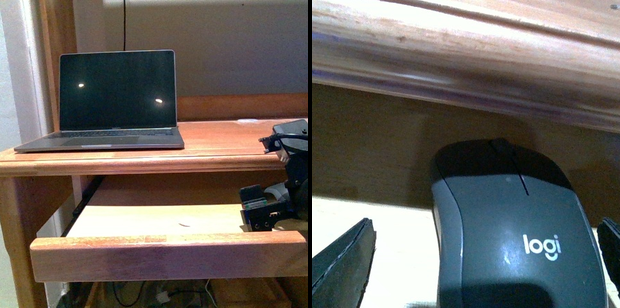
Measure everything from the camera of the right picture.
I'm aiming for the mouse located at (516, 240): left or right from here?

Right.

